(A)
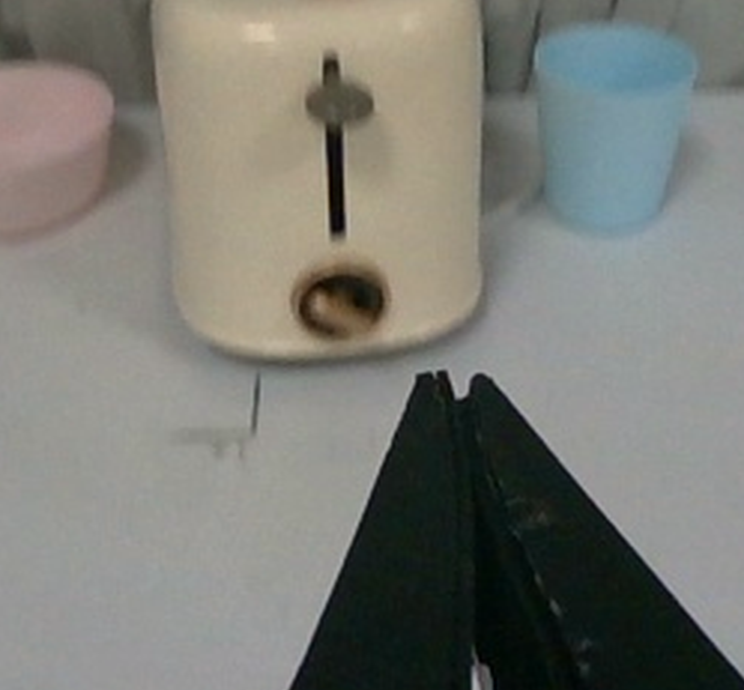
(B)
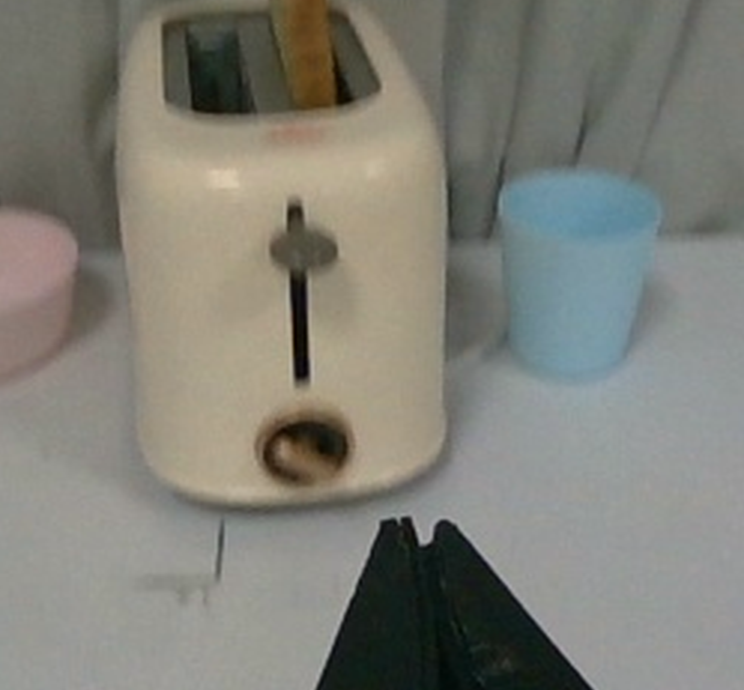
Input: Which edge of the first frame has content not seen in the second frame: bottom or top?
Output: bottom
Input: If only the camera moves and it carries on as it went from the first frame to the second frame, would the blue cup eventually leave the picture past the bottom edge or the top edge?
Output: the bottom edge
